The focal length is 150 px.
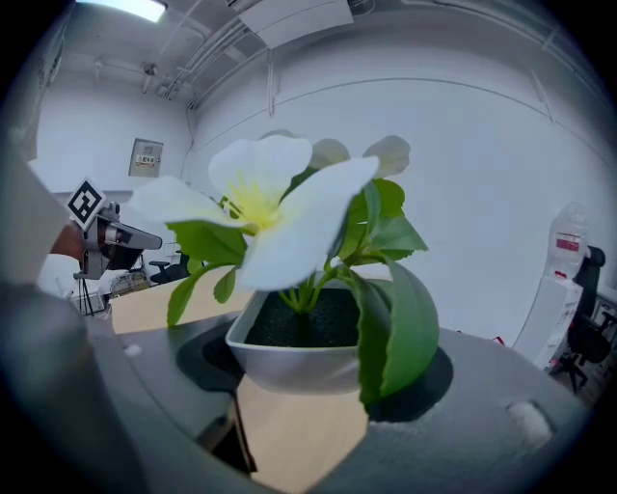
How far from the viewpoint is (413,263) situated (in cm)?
73.3

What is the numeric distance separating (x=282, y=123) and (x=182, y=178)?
1830mm

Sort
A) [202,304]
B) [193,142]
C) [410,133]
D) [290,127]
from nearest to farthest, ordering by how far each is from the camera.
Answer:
[202,304]
[410,133]
[290,127]
[193,142]

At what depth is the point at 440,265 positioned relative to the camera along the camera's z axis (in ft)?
2.17

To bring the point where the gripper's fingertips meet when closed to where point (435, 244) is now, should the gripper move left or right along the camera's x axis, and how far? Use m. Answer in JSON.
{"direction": "right", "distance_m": 0.720}

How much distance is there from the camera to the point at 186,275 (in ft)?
4.00

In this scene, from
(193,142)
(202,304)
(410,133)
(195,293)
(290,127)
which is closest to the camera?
(202,304)

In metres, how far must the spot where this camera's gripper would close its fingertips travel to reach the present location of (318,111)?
1.27

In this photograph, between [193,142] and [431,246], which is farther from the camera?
[193,142]

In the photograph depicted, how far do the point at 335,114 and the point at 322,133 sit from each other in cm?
17.1

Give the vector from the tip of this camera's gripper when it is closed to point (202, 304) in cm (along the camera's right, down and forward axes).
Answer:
(-37.1, 16.8, 33.0)

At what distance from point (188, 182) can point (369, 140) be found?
95.82 inches

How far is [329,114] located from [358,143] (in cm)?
33.0

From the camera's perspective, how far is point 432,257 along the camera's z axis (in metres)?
0.68

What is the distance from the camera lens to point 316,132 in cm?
88.7

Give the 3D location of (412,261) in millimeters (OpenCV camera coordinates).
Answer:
(600, 109, 735)

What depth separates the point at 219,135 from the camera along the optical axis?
138.4 cm

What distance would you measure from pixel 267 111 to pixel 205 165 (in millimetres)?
1098

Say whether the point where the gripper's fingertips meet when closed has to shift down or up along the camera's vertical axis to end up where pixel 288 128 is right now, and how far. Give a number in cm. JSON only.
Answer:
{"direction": "up", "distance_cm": 95.7}

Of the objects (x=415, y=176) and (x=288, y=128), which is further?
(x=288, y=128)

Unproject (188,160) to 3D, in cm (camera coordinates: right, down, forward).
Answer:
(-184.4, -127.3, 169.9)

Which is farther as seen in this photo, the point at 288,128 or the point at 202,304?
the point at 288,128

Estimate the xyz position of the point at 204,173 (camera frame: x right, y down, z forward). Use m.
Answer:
(-1.338, -0.907, 1.559)

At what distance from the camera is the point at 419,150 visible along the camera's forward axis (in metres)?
0.63

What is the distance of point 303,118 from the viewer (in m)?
0.91

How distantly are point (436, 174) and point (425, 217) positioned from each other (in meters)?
0.26

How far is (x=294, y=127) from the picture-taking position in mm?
956
